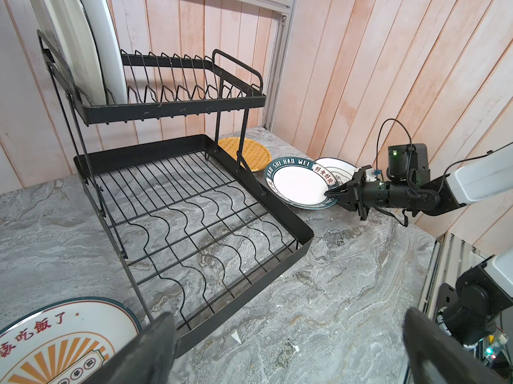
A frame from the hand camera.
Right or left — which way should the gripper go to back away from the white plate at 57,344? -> right
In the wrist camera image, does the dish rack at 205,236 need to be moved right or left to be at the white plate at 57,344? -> left
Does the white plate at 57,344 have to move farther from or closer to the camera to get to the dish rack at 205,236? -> farther
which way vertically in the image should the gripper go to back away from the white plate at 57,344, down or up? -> up
